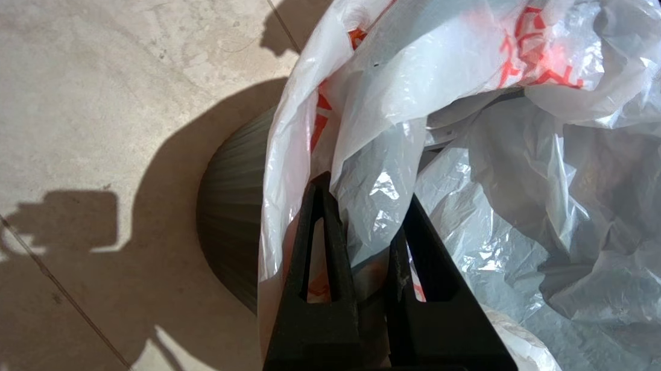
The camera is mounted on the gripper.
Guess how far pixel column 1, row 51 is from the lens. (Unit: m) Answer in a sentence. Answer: The depth is 0.312 meters.
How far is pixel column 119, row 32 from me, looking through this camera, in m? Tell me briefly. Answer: Maybe 0.350 meters.
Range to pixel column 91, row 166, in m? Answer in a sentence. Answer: Pixel column 91, row 166 sits about 0.334 meters away.
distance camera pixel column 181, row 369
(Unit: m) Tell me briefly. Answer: Maybe 0.358 meters.
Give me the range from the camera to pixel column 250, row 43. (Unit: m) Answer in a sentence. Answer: The depth is 0.403 meters.
